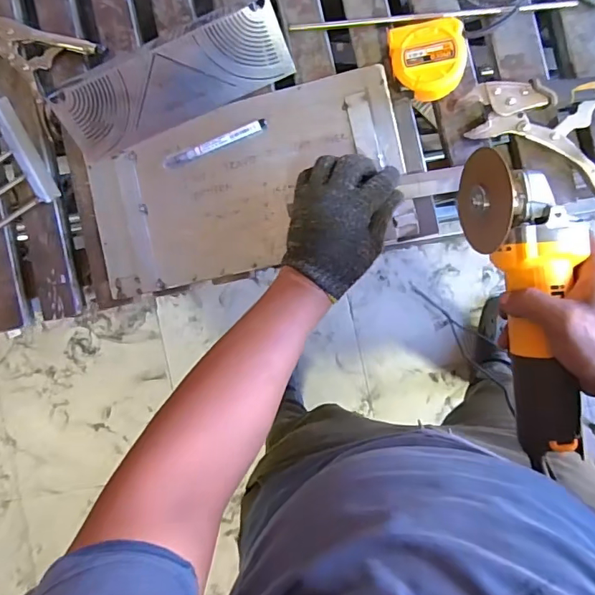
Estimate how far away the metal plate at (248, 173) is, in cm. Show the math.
Opposite edges: (97, 225), (400, 144)
Actual size ≈ 37.6 cm
Apparent size = √((400 - 97)² + (225 - 144)²) = 314 px
Focal length ≈ 470 px
Distance = focal length × actual size / apparent size = 470 × 37.6 / 314 = 56.3 cm
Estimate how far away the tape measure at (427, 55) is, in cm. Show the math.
Opposite edges: (429, 20), (428, 103)
Actual size ≈ 9.2 cm
Apparent size = √((429 - 428)² + (103 - 20)²) = 83 px
Distance = focal length × actual size / apparent size = 470 × 9.2 / 83 = 52.1 cm
